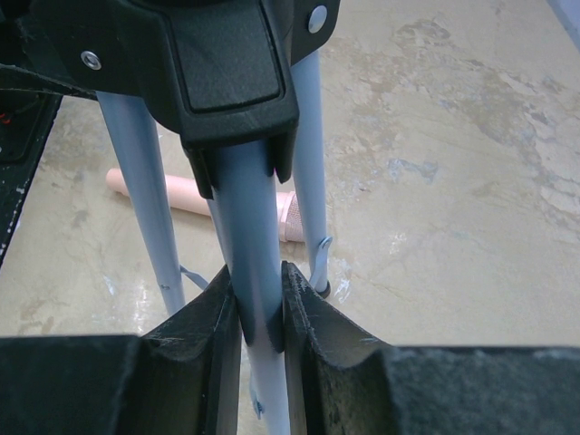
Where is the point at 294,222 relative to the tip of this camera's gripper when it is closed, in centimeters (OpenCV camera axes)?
(1.5, -2.3, 21.7)

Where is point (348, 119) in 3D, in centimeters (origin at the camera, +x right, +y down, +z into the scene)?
(7.1, -12.1, 49.1)

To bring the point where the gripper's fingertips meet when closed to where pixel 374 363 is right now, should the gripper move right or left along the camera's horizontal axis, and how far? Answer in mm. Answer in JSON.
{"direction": "right", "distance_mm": 19}

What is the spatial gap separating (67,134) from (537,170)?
0.557 metres

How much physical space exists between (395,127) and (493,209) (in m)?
0.145

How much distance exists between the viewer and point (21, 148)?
1.469 feet

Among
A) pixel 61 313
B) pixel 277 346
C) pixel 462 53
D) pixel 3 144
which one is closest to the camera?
pixel 277 346

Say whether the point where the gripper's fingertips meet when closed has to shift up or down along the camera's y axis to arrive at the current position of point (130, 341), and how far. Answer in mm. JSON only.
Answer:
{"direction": "up", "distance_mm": 17}

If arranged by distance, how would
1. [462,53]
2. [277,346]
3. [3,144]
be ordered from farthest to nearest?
[462,53] > [3,144] > [277,346]

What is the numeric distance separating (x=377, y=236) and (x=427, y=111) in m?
0.193

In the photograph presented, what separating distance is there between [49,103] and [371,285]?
18.23 inches

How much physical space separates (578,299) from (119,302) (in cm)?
42.9

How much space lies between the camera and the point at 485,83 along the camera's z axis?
20.76 inches

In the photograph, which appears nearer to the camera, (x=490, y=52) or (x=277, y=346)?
(x=277, y=346)

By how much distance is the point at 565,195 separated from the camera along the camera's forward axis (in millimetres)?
437

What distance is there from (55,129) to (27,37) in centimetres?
37.0

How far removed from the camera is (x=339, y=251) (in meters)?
0.396

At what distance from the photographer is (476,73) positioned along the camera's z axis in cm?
53.7

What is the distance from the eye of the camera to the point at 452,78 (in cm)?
53.1

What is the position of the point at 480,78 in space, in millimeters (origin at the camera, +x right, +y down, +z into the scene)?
(250, -183, 533)

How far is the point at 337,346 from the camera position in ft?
0.243

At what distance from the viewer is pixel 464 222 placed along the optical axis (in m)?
0.417

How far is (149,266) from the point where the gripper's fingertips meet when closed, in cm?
26.9

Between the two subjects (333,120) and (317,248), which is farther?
(333,120)

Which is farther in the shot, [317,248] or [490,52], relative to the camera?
[490,52]

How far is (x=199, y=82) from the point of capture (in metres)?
0.071

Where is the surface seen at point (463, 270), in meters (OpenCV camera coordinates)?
(0.167, 0.051, 0.389)
